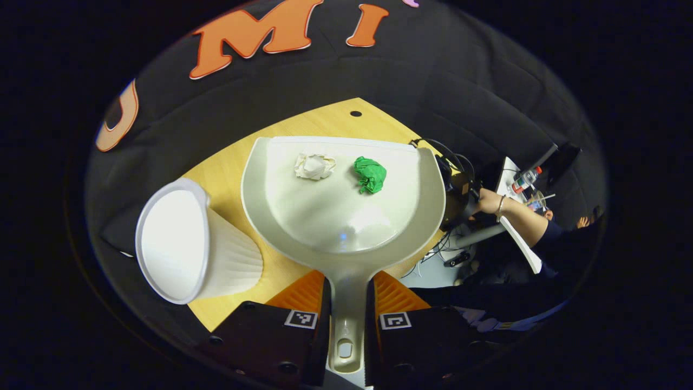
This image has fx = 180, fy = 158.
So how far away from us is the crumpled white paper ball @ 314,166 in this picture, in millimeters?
approximately 166 millimeters
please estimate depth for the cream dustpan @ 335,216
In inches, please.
approximately 6.5 inches
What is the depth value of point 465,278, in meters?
approximately 1.004 meters
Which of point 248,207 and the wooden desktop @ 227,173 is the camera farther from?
the wooden desktop @ 227,173
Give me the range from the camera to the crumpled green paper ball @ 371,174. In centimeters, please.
approximately 16.8 centimeters
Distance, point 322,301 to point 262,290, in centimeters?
approximately 34.5 centimeters
